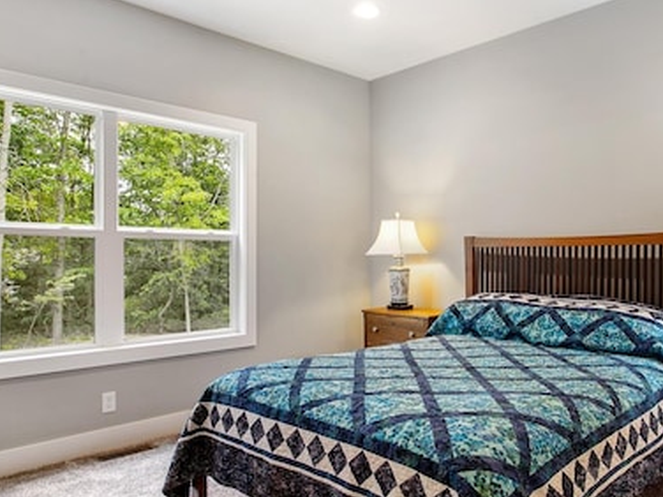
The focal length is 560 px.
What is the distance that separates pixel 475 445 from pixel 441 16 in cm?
291

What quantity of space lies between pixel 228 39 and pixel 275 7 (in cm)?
59

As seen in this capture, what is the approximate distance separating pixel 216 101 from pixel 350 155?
1250 millimetres

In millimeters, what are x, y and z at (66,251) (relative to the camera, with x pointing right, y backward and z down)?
(-1511, -3391, 18)

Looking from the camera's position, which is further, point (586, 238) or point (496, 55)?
point (496, 55)

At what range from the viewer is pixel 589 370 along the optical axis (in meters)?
2.24

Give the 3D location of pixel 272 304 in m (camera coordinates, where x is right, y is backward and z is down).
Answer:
(-0.42, -4.18, 0.41)

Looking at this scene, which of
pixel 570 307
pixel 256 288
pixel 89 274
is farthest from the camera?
pixel 256 288

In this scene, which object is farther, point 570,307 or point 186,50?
point 186,50

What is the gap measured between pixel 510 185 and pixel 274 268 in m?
1.82

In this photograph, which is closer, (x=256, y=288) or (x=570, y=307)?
(x=570, y=307)

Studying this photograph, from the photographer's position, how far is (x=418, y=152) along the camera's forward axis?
4.45 m

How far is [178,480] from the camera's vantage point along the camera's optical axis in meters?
2.35

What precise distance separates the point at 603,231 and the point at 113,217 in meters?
2.97

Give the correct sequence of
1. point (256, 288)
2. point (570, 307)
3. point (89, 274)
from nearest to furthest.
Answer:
point (570, 307), point (89, 274), point (256, 288)

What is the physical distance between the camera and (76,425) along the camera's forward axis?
3.31 m

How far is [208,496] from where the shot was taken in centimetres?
267

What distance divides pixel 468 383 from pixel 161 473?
1803 millimetres

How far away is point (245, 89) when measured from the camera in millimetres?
4068

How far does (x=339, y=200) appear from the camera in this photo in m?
4.62

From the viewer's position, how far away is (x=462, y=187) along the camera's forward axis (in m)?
4.12

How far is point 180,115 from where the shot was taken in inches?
147

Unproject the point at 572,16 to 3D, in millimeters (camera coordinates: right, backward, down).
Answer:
(1543, -3443, -1482)
